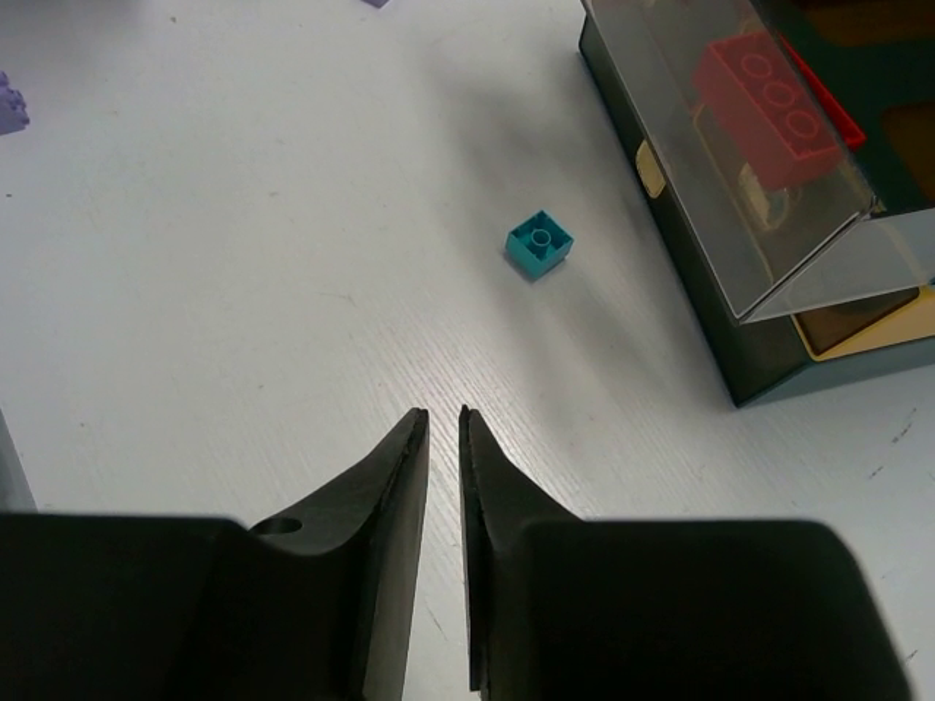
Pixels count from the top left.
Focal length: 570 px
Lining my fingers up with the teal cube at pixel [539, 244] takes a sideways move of 5.2 centimeters right.
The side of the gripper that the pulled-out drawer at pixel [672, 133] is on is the right.
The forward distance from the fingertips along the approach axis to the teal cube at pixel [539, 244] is 21.7 centimeters.
